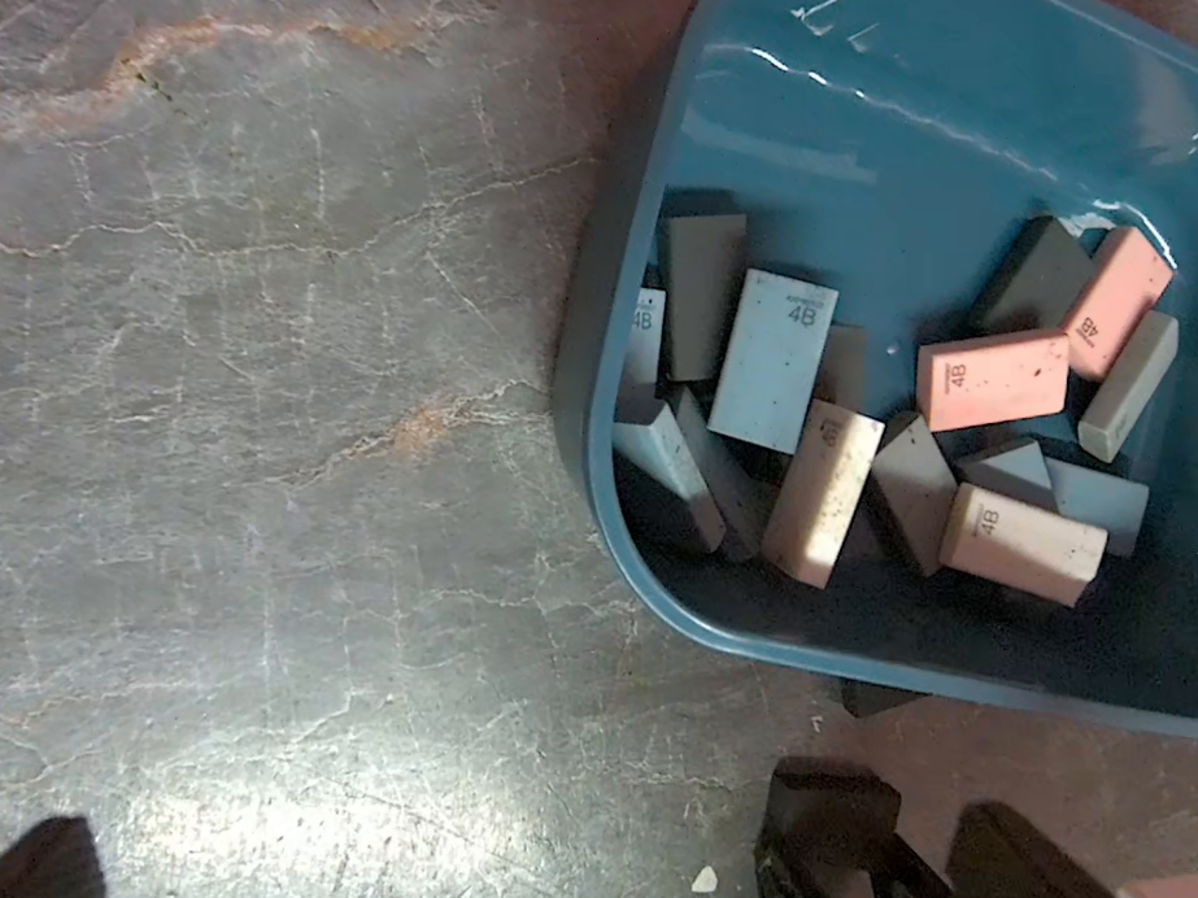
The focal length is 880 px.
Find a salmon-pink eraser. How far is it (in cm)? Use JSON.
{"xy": [988, 378], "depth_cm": 27.5}
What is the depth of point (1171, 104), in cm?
24.4
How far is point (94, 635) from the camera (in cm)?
22.5
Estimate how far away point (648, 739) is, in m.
0.273
